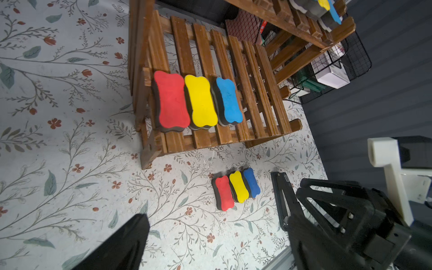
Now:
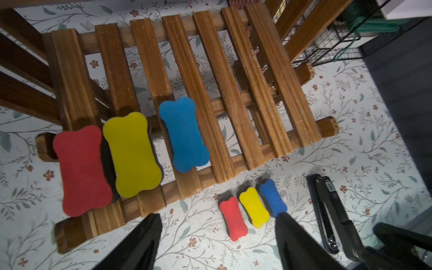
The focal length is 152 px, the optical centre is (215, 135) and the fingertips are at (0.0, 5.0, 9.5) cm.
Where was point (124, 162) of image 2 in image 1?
[197, 104]
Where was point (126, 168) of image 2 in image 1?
[198, 108]
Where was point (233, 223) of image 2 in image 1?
[224, 196]
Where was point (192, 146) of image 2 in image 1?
[233, 109]
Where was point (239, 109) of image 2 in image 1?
[252, 100]
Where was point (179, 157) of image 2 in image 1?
[227, 112]
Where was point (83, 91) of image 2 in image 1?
[162, 52]
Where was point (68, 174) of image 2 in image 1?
[164, 98]
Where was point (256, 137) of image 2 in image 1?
[261, 120]
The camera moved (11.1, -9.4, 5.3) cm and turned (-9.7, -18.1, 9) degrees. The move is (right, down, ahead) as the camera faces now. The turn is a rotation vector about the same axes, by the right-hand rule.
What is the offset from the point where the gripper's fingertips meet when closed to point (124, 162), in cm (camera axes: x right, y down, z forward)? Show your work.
In image 1: (197, 104)
Lens distortion: small
With the camera's turn undone = (197, 104) rotated by (9.7, 18.1, -9) degrees = (239, 75)
Shift in x = 239 - 124 = 115 px
Pixels from centre = 239 - 215 = 24 px
Depth = (focal length * move right - pixels from centre * move ahead) / shift = (152 * 11.1 - 24 * 5.3) / 115 = (1687.2 - 127.2) / 115 = 1560 / 115 = 13.6 cm
Right of the camera = (x - centre x) * depth / focal length = (124 - 215) * 13.6 / 152 = -8.1 cm
Down from the camera = (y - centre y) * depth / focal length = (162 - 135) * 13.6 / 152 = 2.4 cm
From the fingertips = (right, down, depth) - fingertips = (-8.1, 2.4, 13.6) - (0.0, 5.0, 9.5) = (-8.1, -2.6, 4.1) cm
Between the fingers? no
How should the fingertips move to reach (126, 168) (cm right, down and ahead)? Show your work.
In image 1: (198, 108)
Lens distortion: small
With the camera's turn undone = (198, 108) rotated by (9.7, 18.1, -9) degrees = (240, 79)
Shift in x = 240 - 126 = 114 px
Pixels from centre = 240 - 215 = 25 px
Depth = (focal length * move right - pixels from centre * move ahead) / shift = (152 * 11.1 - 25 * 5.3) / 114 = (1687.2 - 132.5) / 114 = 1554.7 / 114 = 13.6 cm
Right of the camera = (x - centre x) * depth / focal length = (126 - 215) * 13.6 / 152 = -8.0 cm
Down from the camera = (y - centre y) * depth / focal length = (168 - 135) * 13.6 / 152 = 3.0 cm
From the fingertips = (right, down, depth) - fingertips = (-8.0, 3.0, 13.6) - (0.0, 5.0, 9.5) = (-8.0, -2.0, 4.1) cm
Between the fingers? no
